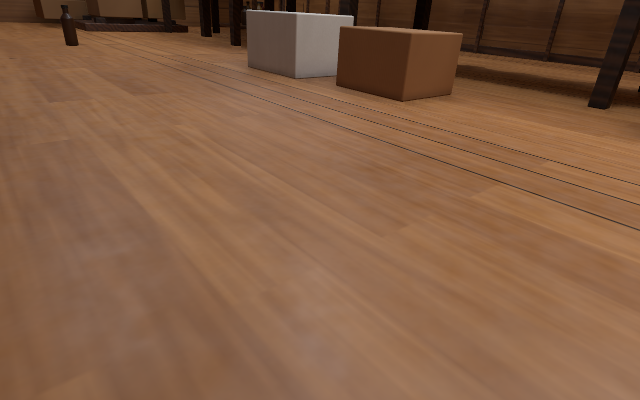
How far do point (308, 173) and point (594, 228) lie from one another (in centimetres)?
53.2

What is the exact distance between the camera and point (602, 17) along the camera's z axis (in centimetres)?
328.6

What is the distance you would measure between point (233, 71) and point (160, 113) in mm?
956

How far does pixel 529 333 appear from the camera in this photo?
0.432 m

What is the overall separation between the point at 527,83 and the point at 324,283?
2.268 m

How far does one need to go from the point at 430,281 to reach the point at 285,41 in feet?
5.560

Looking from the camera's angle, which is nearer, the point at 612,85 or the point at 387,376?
the point at 387,376

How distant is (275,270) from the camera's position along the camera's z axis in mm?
511

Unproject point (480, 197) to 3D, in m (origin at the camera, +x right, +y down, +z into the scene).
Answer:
(0.315, -0.005, 0.758)

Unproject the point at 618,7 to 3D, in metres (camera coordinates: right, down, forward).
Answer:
(2.463, -1.588, 3.191)

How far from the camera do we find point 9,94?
1323mm

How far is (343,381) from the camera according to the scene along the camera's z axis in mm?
363

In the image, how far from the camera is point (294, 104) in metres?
1.419

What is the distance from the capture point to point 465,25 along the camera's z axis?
13.757ft

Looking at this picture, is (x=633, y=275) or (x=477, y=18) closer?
(x=633, y=275)

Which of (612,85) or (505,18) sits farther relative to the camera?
(505,18)

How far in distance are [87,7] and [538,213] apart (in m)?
5.276

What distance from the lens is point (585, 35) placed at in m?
3.407

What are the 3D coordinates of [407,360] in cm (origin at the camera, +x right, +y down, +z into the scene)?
(8.8, 16.1, 38.9)

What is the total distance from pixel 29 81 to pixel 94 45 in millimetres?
1549

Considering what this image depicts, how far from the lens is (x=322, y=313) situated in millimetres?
443

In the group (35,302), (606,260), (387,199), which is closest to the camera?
(35,302)

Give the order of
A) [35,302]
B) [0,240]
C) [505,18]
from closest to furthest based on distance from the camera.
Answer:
1. [35,302]
2. [0,240]
3. [505,18]
